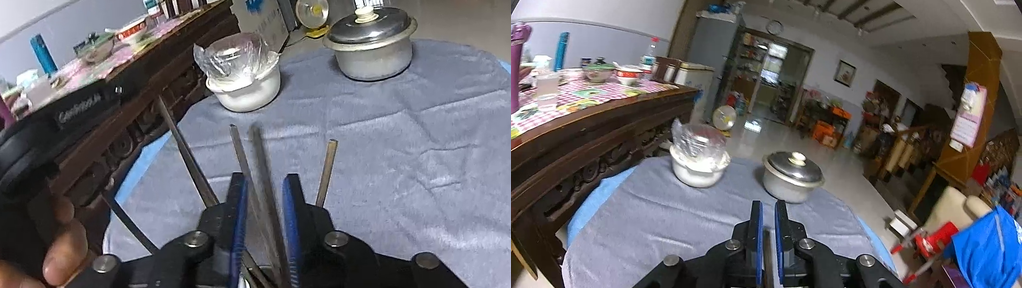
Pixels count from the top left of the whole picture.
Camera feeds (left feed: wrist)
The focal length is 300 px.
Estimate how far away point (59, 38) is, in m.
1.376
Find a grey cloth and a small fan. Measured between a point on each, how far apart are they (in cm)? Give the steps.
Grey cloth: at (427, 149), depth ≈ 39.5 cm
Small fan: at (313, 10), depth ≈ 266.8 cm
Offset in the image plane ≈ 95.7 cm
Depth offset = 266.8 - 39.5 = 227.3 cm
Straight-line distance = √(offset in the image plane² + depth offset²) = √(95.7² + 227.3²) = 246.6 cm
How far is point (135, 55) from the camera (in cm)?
72.9
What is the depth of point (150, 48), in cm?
72.6
